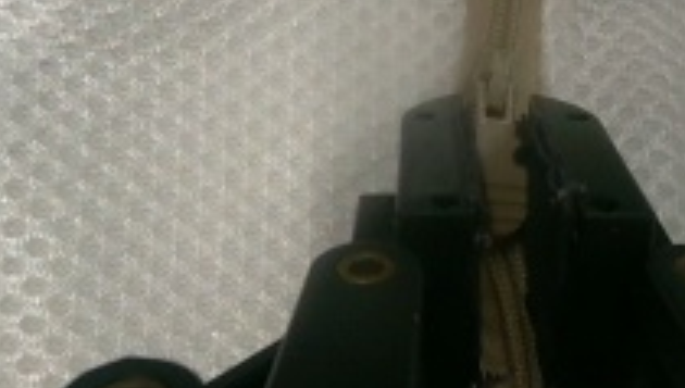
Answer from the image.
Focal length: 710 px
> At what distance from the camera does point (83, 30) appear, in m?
0.111 m
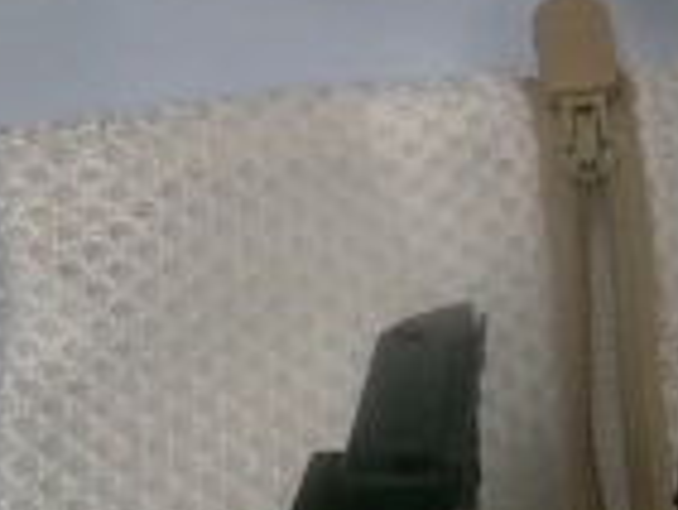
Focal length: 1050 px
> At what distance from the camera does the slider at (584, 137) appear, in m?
0.143 m
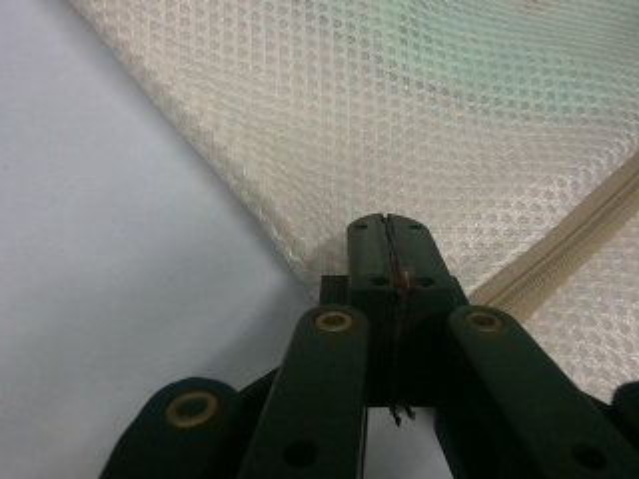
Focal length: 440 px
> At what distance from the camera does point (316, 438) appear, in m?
0.049 m
